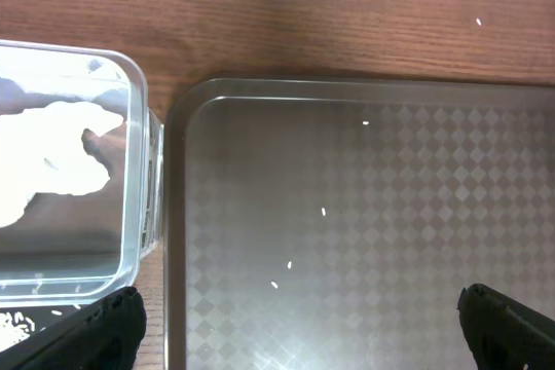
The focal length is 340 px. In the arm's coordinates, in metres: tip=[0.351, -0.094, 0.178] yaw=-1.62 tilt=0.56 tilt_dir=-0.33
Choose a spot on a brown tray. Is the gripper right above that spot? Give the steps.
Brown tray: pixel (414, 189)
Going straight down, the gripper lands at: (259, 243)
Offset right in the picture: about 0.138 m
Offset up in the picture: about 0.048 m
Picture right, in the arm's axes = (cos(yaw), sin(yaw)) = (cos(-1.62), sin(-1.62)) = (-0.049, -0.999)
Picture up, in the arm's axes = (-sin(yaw), cos(yaw)) = (0.999, -0.049)
Move = offset right * picture right + offset up * picture up = 0.138 * (-0.049, -0.999) + 0.048 * (0.999, -0.049) = (0.041, -0.140) m
Goal = tip + move = (0.351, -0.094) + (0.041, -0.140) = (0.392, -0.234) m
Distance to move = sqrt(0.041^2 + (-0.140)^2) = 0.146 m
Lined up (within 0.02 m)? 0.146 >= 0.02, so no
